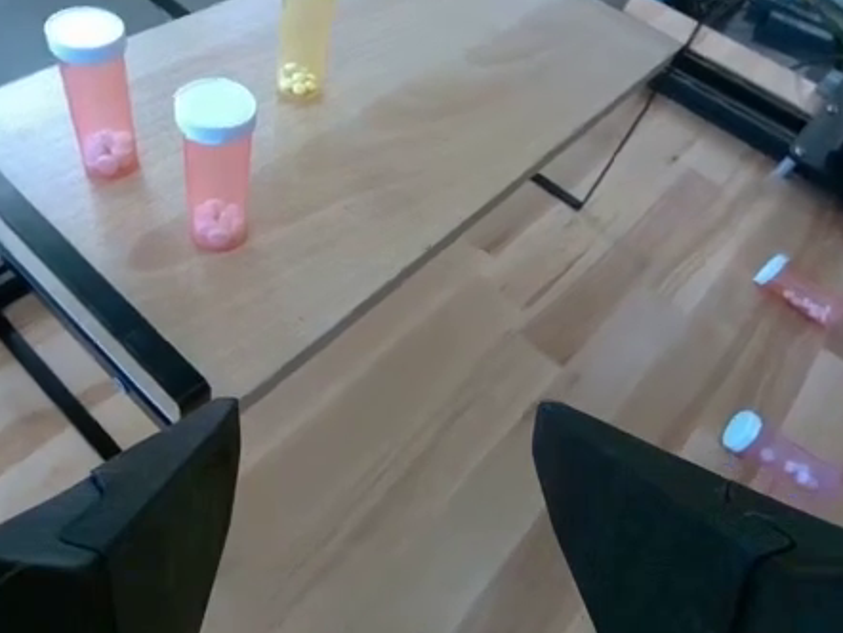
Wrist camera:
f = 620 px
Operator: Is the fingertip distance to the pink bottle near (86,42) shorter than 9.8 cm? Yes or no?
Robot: no
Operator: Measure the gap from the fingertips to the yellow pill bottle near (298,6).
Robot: 23 cm
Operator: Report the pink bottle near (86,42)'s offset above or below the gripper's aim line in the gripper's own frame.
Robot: up 7 cm
